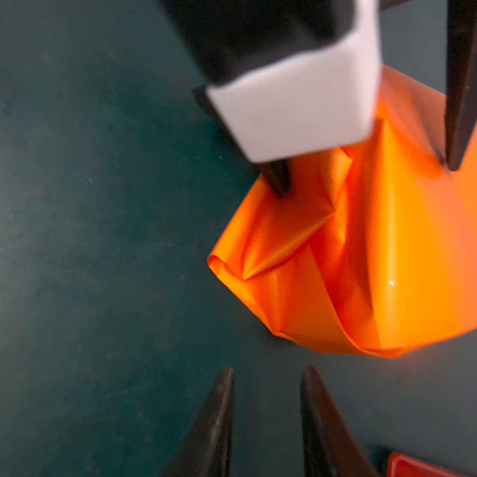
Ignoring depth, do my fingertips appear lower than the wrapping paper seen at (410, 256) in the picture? yes
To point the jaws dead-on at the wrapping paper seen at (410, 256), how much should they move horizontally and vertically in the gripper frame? right by 62 millimeters; up by 31 millimeters
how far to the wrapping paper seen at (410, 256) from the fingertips approx 77 millimeters
